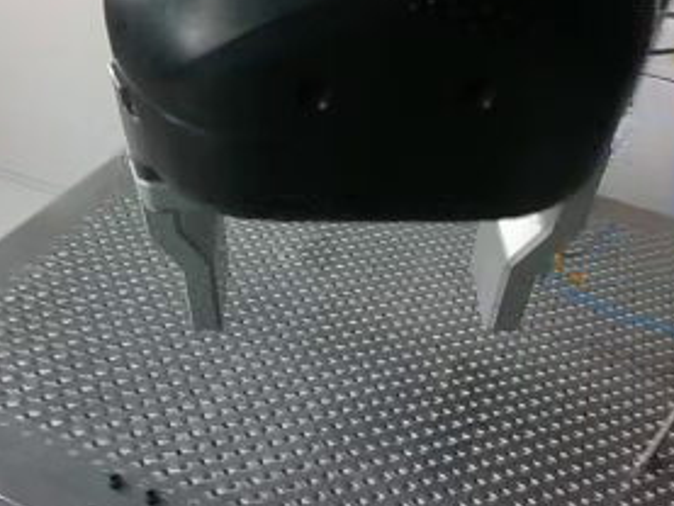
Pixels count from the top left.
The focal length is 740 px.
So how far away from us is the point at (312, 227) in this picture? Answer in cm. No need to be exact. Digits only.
84
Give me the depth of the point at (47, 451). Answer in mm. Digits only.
534
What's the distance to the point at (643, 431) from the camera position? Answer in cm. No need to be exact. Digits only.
66
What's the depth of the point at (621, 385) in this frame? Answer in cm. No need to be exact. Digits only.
71
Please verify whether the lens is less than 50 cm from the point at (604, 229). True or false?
False
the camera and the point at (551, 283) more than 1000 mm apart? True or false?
False
